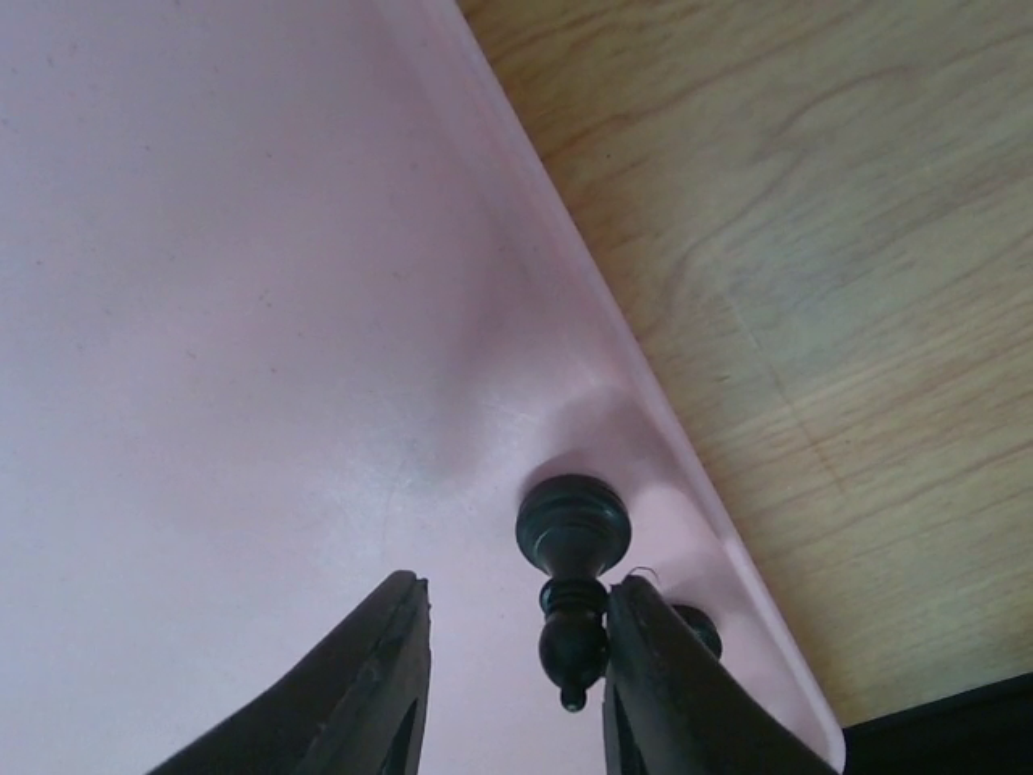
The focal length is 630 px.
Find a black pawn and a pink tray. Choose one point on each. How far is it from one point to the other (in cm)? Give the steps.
Black pawn: pixel (572, 520), depth ≈ 10.5 cm
Pink tray: pixel (310, 318), depth ≈ 9.8 cm
Difference across the image ≈ 5.3 cm
Depth difference = 10.5 - 9.8 = 0.7 cm
Straight-line distance = sqrt(difference across the image^2 + depth difference^2) = sqrt(5.3^2 + 0.7^2) = 5.3 cm
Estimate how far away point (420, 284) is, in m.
0.095
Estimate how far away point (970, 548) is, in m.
0.117
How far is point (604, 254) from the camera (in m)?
0.094
